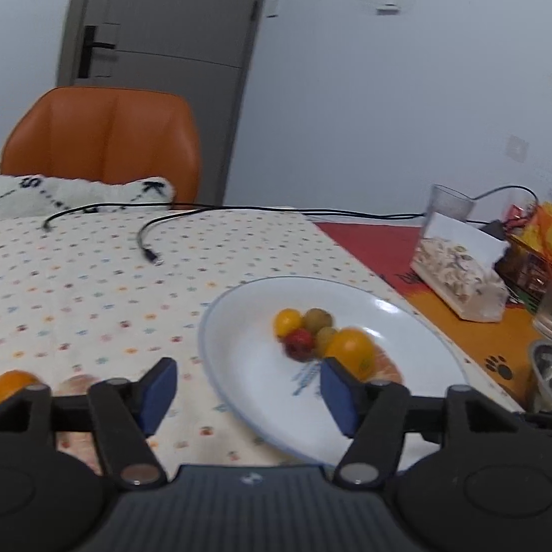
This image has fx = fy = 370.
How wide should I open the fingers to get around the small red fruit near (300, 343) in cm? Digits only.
2.4
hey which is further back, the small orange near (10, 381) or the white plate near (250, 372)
white plate
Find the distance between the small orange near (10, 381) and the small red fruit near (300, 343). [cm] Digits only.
20.5
